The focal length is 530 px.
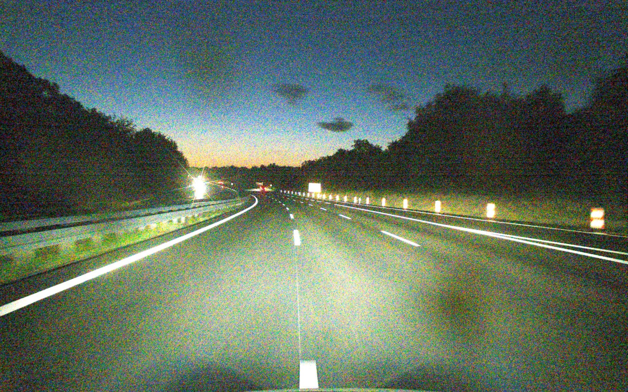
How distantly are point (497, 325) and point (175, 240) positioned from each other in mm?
12985

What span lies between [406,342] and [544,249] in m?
11.2

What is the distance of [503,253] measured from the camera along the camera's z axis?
14.0 meters

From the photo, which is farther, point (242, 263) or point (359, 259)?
point (359, 259)

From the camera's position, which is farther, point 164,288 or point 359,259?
point 359,259

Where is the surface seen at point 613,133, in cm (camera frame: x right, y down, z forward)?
(1488, -289, 2674)

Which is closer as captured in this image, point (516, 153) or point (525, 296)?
point (525, 296)

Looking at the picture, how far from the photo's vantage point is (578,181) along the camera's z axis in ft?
102

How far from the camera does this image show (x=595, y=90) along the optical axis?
3057 centimetres

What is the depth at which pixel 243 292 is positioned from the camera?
831 cm

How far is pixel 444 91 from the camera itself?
2396 inches

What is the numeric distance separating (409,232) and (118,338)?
57.2 feet

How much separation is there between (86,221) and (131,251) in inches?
54.6

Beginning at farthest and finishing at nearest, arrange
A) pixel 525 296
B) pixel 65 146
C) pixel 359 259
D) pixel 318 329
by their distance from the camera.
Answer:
1. pixel 65 146
2. pixel 359 259
3. pixel 525 296
4. pixel 318 329

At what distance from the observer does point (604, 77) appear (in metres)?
29.9

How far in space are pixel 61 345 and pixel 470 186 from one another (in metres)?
48.9

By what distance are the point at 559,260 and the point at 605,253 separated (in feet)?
7.51

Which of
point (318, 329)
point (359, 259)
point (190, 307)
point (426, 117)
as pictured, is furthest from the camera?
point (426, 117)

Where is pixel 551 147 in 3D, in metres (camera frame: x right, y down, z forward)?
(16.90, -3.16, 38.32)

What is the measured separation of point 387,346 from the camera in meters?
5.39

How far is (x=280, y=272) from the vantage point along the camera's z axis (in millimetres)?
10514

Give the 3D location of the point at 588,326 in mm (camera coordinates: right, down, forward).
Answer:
(3230, 1525, 6326)

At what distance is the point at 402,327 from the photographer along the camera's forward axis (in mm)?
6176
